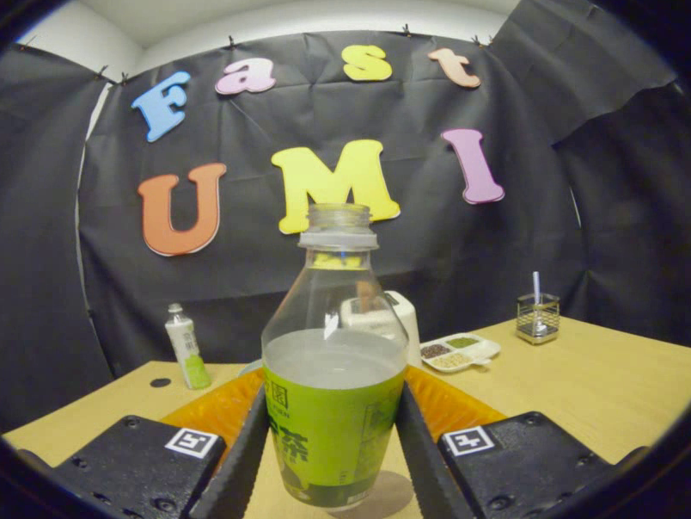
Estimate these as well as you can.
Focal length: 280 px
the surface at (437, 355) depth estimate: 547 mm
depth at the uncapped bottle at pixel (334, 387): 90 mm
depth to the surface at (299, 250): 763 mm
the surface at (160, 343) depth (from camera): 702 mm
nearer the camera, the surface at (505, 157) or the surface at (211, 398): the surface at (211, 398)
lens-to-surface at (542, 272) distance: 776 mm
